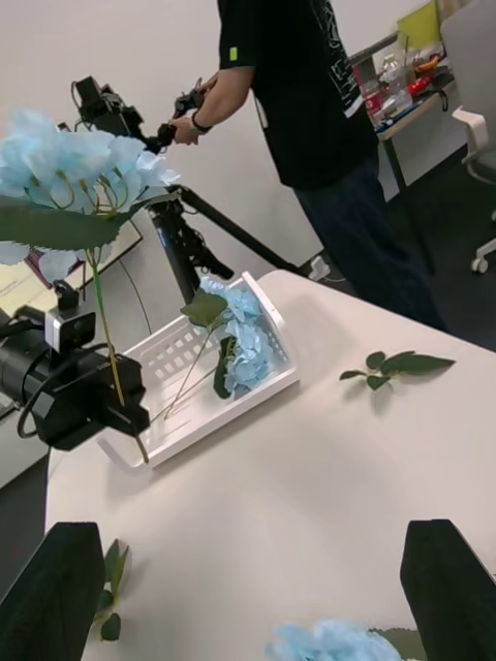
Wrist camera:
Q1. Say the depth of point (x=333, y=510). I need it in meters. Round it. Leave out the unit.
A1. 0.48

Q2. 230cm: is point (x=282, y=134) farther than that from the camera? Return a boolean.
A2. False

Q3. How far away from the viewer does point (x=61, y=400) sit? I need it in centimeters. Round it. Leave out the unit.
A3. 38

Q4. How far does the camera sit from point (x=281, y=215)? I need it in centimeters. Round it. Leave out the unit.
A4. 237

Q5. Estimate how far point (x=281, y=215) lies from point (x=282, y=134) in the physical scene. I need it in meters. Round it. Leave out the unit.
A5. 1.34

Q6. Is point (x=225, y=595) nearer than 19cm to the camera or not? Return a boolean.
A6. False

